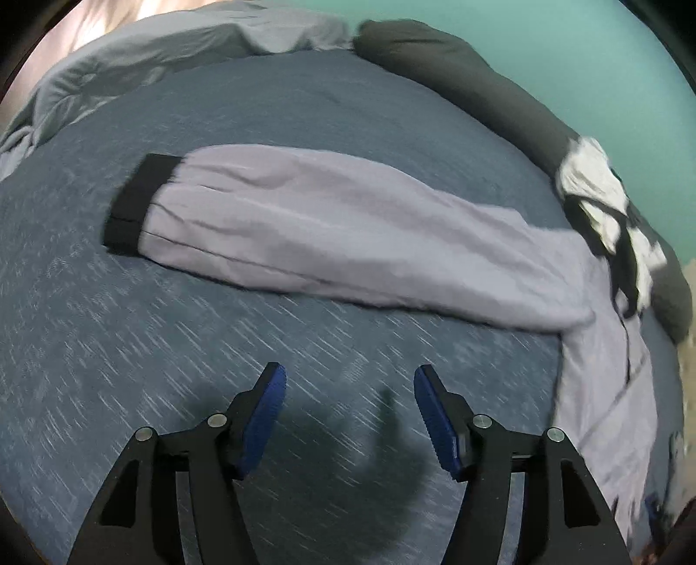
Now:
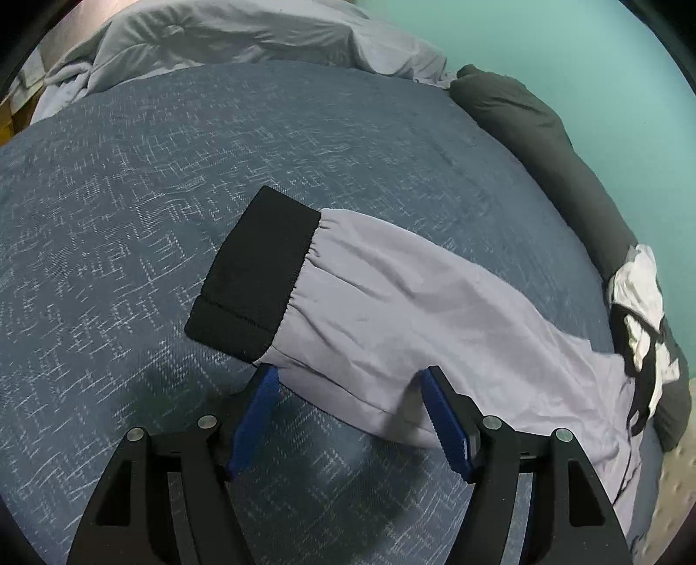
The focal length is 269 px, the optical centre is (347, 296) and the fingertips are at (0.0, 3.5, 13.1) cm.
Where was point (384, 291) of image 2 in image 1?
[230, 186]
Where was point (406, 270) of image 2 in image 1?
[248, 169]
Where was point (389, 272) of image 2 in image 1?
[234, 174]
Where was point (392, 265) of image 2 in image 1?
[235, 169]
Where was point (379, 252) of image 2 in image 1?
[226, 164]
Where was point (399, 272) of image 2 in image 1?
[241, 172]
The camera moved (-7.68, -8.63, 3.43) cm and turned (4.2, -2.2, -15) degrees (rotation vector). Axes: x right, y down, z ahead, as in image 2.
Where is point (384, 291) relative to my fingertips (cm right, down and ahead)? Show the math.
In image 1: (230, 186)
Lens distortion: too large to triangulate
Depth by eye ≈ 13.7 cm
Right of the camera = (x − centre x) × depth / focal length = (384 − 347) × 13.7 / 269 = 1.9 cm
Down from the camera = (y − centre y) × depth / focal length = (291 − 296) × 13.7 / 269 = -0.3 cm
From the fingertips = (right, down, depth) − fingertips = (1.9, -0.3, 13.7) − (0.0, 3.5, 13.1) = (1.9, -3.8, 0.6) cm
Would the fingertips close on that exact spot? no
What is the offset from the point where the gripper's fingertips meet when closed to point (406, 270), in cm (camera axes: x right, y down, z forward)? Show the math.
In image 1: (248, 169)
Lens distortion: too large to triangulate
Depth by eye ≈ 14.4 cm
Right of the camera = (x − centre x) × depth / focal length = (406 − 347) × 14.4 / 269 = 3.2 cm
Down from the camera = (y − centre y) × depth / focal length = (270 − 296) × 14.4 / 269 = -1.4 cm
From the fingertips = (right, down, depth) − fingertips = (3.2, -1.4, 14.4) − (0.0, 3.5, 13.1) = (3.2, -4.9, 1.3) cm
Would the fingertips close on that exact spot? no
